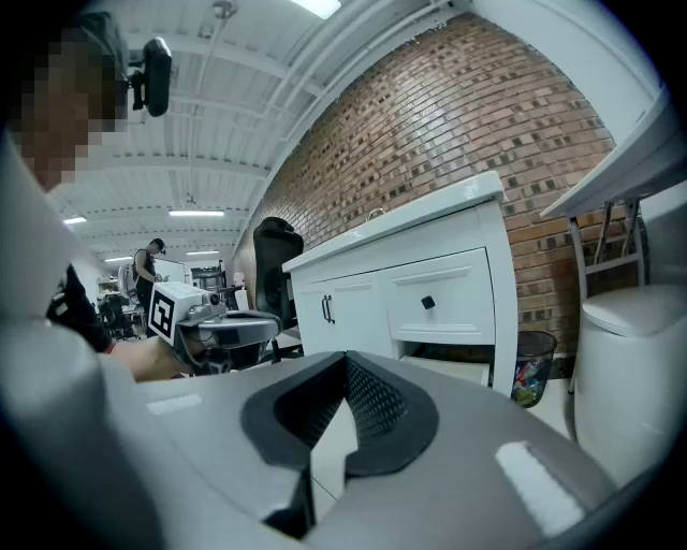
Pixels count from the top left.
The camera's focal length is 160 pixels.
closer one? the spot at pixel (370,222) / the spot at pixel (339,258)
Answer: The spot at pixel (370,222), it seems.
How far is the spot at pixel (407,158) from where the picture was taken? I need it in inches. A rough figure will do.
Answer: About 32 inches.
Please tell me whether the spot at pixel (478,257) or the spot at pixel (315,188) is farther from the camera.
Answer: The spot at pixel (315,188) is the farther one.
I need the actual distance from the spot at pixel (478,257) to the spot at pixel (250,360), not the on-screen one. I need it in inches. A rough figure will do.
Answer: It's about 19 inches.
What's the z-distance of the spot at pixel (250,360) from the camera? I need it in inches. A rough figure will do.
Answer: Close to 8 inches.
